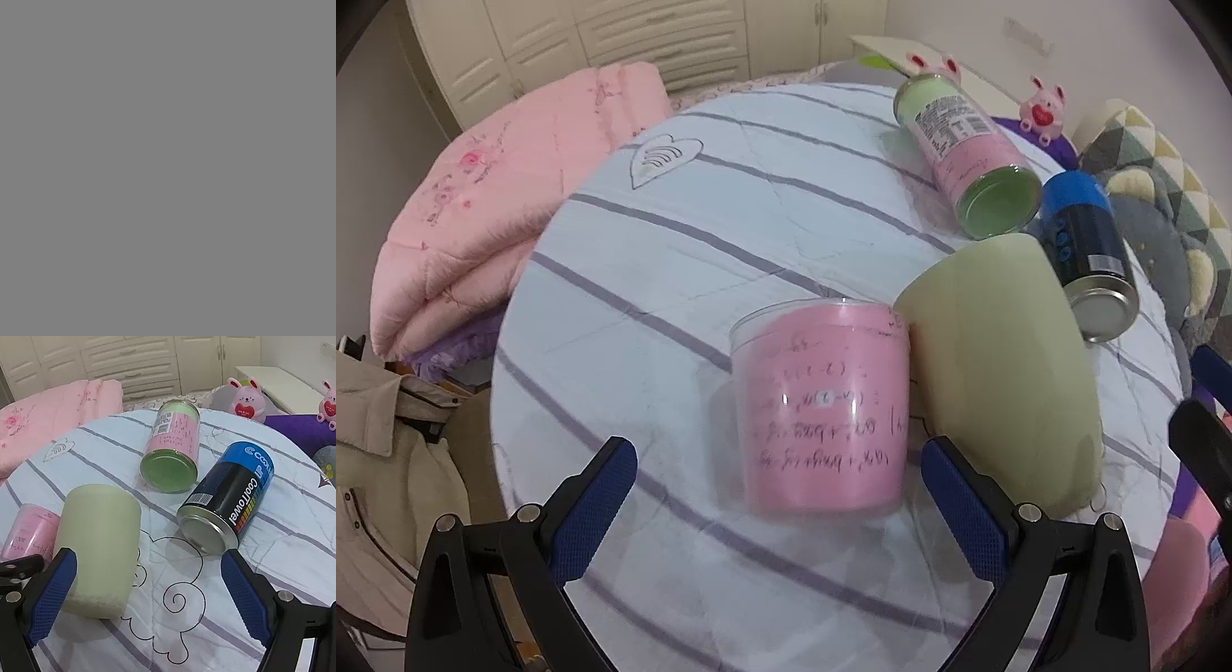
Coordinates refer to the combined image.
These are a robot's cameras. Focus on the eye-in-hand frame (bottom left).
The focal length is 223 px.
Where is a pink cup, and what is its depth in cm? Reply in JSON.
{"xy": [30, 531], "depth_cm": 19.7}
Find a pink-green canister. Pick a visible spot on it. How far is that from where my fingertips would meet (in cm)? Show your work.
Where the fingertips would meet: pixel (149, 555), depth ≈ 12.9 cm
Pink-green canister: pixel (173, 448), depth ≈ 23.4 cm
Ahead = object depth − fingertip depth = 23.4 − 12.9 = 10.5 cm
Right of the fingertips ≈ 2.6 cm
Down from the fingertips ≈ -8.5 cm
Straight-line distance = √(ahead² + right² + down²) = √(10.5² + 2.6² + (-8.5)²) = 13.8 cm
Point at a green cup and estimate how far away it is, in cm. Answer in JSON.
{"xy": [97, 549], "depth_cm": 16.2}
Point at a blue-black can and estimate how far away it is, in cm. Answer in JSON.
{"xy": [227, 499], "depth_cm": 17.6}
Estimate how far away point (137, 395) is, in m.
1.895
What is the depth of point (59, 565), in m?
0.095
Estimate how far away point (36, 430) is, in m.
0.903
